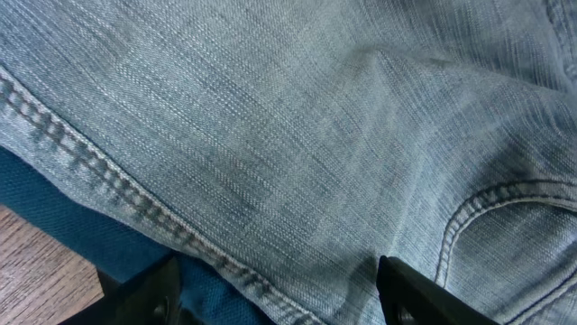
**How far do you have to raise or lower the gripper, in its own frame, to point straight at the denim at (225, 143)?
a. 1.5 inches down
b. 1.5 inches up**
b

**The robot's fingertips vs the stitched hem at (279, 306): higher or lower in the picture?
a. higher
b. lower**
a

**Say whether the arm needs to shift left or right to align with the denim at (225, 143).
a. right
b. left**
b

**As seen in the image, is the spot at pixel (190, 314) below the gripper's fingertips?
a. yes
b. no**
a

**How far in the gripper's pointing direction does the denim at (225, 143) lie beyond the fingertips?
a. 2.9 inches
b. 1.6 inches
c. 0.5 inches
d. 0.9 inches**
c

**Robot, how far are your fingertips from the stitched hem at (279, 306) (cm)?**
1.1 centimeters.

